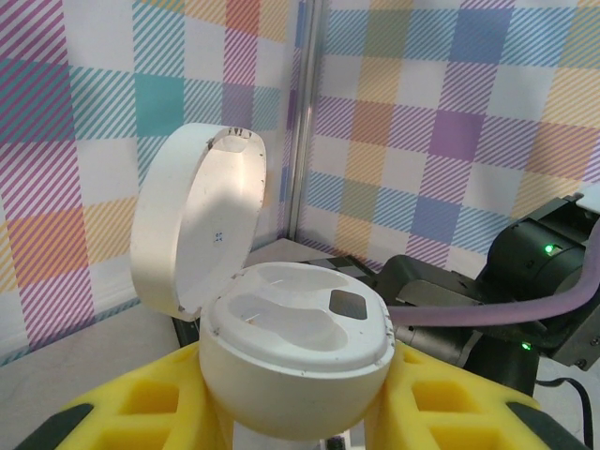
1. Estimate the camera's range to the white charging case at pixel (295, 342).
6.4 cm
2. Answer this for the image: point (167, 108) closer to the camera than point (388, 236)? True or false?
True
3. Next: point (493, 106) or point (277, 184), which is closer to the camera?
Point (493, 106)
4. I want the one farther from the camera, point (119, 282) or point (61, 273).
Point (119, 282)
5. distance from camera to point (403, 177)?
79.0 cm
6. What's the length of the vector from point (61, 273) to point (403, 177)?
64.6 cm
